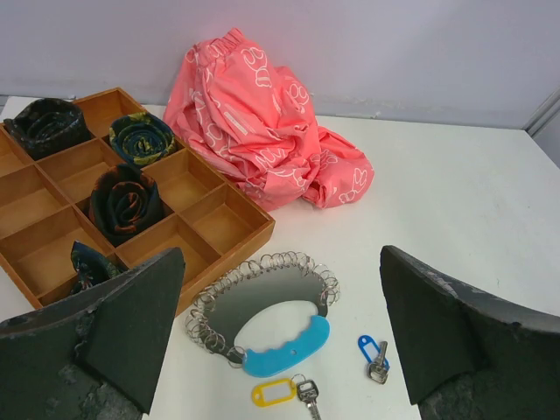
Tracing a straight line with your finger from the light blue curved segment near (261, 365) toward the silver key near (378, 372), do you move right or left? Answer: right
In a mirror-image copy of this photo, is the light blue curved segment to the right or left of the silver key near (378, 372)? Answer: right
